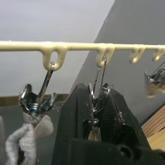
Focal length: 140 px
The z-distance from the camera to the metal clip at pixel <95, 110> is 8.8 cm.
Relative to the camera, the point at <57, 49> sits at a depth of 8.3 cm.
In this image, the depth of the point at <49, 71> is roughly 10.7 cm.
The point at <130, 112> sits 7.2 cm from the camera.
The depth of the point at <148, 145> is 6.3 cm.
